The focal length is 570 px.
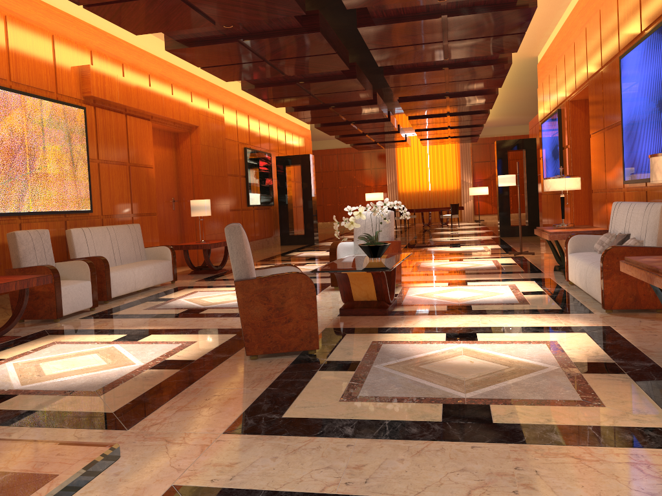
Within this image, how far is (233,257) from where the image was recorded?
13.3ft

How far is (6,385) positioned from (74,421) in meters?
1.05

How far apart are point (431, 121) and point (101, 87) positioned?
10265 mm

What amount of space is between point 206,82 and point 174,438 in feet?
33.9

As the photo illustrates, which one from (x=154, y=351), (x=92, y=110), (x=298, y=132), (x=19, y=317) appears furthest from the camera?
(x=298, y=132)

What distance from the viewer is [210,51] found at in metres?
7.97

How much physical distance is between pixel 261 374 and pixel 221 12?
438 centimetres

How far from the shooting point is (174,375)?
148 inches

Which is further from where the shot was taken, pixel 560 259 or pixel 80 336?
pixel 560 259

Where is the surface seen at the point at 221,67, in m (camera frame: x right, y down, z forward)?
(-1.70, -2.44, 8.87)

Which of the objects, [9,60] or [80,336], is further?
[9,60]

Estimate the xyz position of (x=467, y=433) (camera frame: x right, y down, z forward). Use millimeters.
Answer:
(618, 945, 2600)

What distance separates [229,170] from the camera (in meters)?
13.0

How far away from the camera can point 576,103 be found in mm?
9775

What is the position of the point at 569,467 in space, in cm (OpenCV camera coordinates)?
(93, 94, 223)

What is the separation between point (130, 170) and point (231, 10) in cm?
368

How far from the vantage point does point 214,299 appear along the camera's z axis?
22.5 feet

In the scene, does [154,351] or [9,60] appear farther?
[9,60]

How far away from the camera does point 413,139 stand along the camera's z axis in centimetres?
2645

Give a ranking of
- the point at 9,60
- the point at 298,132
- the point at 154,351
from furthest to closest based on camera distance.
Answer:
the point at 298,132 > the point at 9,60 > the point at 154,351

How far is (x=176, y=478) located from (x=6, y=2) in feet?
21.1

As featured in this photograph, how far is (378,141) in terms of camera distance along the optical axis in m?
20.7

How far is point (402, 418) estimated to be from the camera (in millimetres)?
2819
